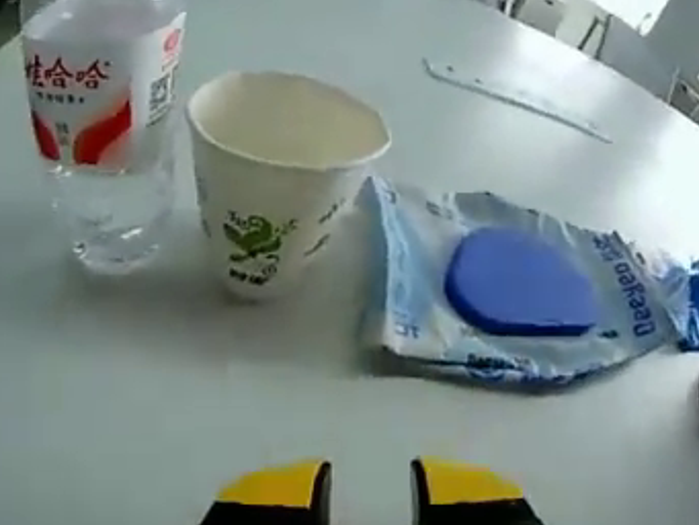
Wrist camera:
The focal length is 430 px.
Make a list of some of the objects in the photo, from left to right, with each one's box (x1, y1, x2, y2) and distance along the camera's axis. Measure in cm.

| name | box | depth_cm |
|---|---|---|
| white paper cup | [187, 74, 392, 299] | 18.2 |
| white ruler | [424, 59, 613, 144] | 47.4 |

